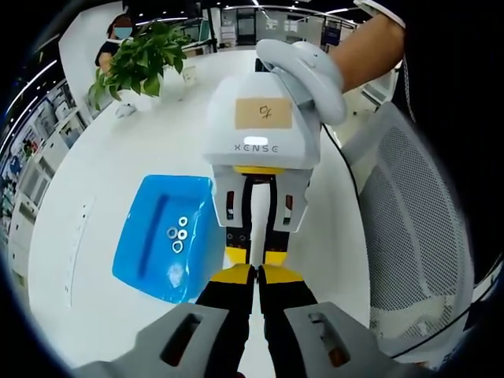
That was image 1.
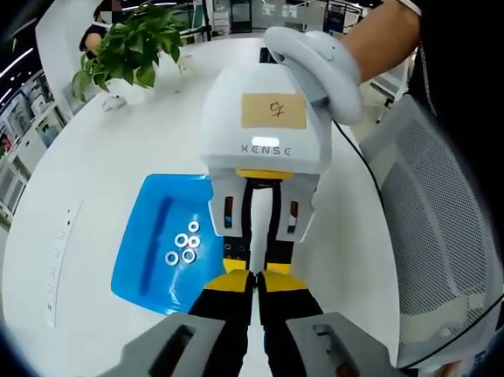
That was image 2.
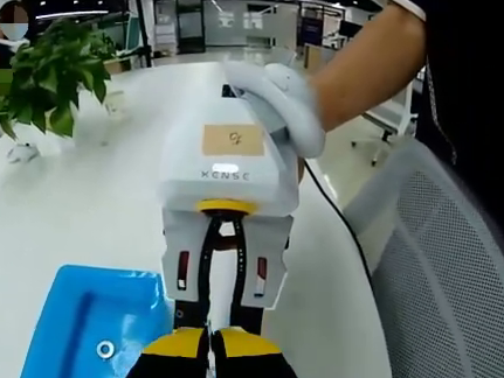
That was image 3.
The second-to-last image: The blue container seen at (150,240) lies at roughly 22.0 cm from the camera.
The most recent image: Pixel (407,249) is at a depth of 28.6 cm.
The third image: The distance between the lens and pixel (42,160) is 46.0 cm.
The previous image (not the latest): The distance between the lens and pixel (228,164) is 7.6 cm.
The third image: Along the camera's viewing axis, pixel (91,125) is 61.4 cm out.
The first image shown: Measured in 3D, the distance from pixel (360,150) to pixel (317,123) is 27.8 cm.
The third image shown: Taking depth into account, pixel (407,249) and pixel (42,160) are 78.1 cm apart.
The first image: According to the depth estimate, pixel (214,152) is 7.6 cm from the camera.
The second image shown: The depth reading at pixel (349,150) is 32.5 cm.
